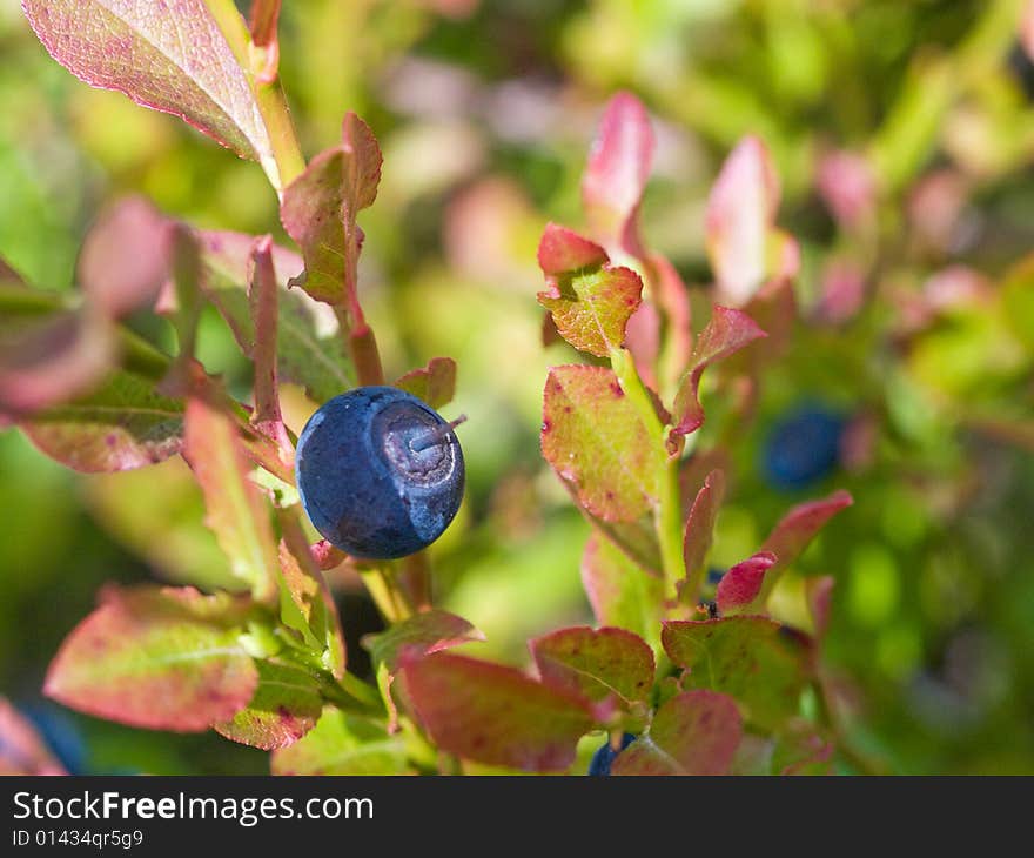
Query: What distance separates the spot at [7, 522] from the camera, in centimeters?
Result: About 20.4 cm.
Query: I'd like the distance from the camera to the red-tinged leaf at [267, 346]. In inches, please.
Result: About 3.2 in.
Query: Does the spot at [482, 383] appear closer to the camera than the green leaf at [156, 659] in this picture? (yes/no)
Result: No.
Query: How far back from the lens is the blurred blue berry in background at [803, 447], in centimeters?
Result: About 16.7 cm.
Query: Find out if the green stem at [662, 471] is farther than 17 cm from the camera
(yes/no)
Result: No.
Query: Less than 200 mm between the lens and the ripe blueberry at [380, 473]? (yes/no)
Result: Yes.
